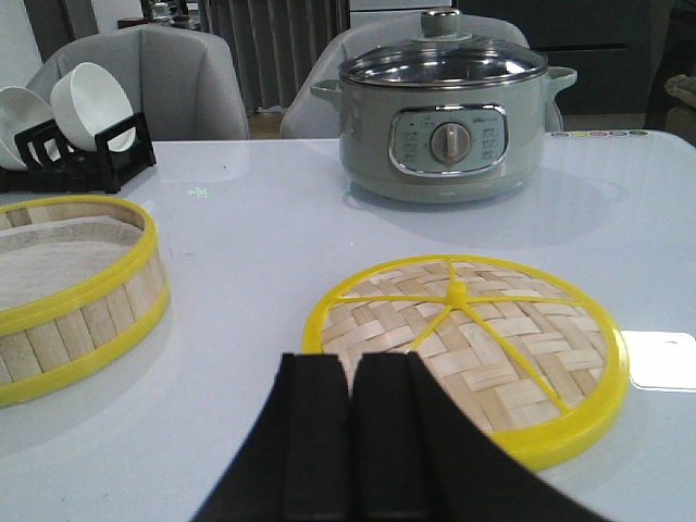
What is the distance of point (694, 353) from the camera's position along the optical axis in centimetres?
37.1

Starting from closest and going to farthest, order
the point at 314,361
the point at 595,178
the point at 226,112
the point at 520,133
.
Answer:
1. the point at 314,361
2. the point at 520,133
3. the point at 595,178
4. the point at 226,112

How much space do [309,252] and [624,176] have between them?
41.3 cm

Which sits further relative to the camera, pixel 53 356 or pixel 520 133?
pixel 520 133

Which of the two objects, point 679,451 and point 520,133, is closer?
point 679,451

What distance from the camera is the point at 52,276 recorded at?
45.8cm

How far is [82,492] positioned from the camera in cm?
30.0

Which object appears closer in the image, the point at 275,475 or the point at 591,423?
the point at 275,475

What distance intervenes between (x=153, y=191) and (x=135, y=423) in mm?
424

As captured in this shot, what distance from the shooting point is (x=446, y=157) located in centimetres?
54.4

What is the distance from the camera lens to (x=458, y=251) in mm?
519

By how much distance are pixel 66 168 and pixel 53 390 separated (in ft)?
1.421

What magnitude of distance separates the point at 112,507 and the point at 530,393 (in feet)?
0.785

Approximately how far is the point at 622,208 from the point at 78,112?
64.7cm

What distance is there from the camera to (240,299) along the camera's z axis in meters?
0.464

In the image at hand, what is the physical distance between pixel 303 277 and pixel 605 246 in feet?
0.943

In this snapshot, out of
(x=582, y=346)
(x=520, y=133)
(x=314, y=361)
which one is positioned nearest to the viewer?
(x=314, y=361)

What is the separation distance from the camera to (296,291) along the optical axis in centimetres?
47.0

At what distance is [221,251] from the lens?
54.7 cm

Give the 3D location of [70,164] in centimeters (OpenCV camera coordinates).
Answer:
(-36.7, -11.2, 72.3)

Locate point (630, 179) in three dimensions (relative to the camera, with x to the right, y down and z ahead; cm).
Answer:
(34.6, -8.3, 65.4)

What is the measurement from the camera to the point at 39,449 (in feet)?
1.081

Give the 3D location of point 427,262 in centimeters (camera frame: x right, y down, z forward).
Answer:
(7.2, 1.2, 45.9)
